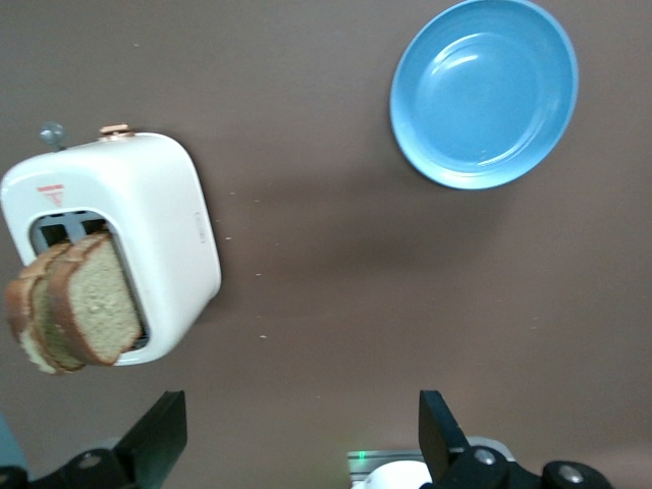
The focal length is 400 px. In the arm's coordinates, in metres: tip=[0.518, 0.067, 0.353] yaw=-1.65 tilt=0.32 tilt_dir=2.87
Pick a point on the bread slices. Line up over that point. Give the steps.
Bread slices: pixel (74, 305)
Going straight down, the gripper lands at: (337, 186)
Error right in the picture: about -0.205 m
Error up in the picture: about -0.040 m
Picture right, in the arm's axes = (cos(yaw), sin(yaw)) = (cos(-1.65), sin(-1.65)) = (-0.079, -0.997)
Picture up, in the arm's axes = (-sin(yaw), cos(yaw)) = (0.997, -0.079)
Move = error right * picture right + error up * picture up = -0.205 * (-0.079, -0.997) + (-0.040) * (0.997, -0.079) = (-0.024, 0.208) m
New position = tip + move = (0.518, 0.067) + (-0.024, 0.208) = (0.494, 0.275) m
Distance to move = sqrt((-0.024)^2 + 0.208^2) = 0.209 m
Lined up already (within 0.02 m)? 0.209 >= 0.02, so no
